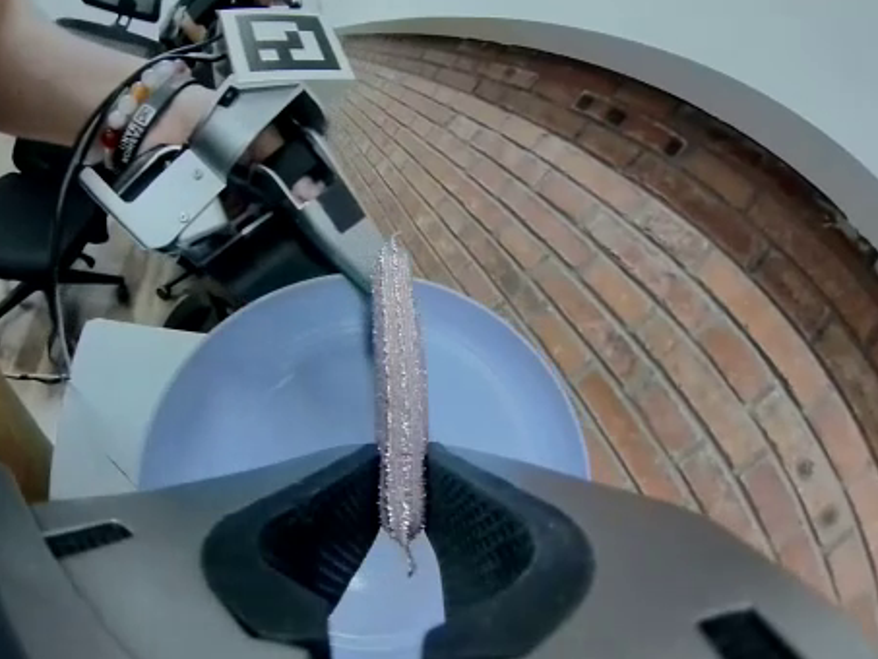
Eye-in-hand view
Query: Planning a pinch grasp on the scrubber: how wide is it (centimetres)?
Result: 2.0
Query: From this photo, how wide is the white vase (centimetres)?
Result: white vase not found
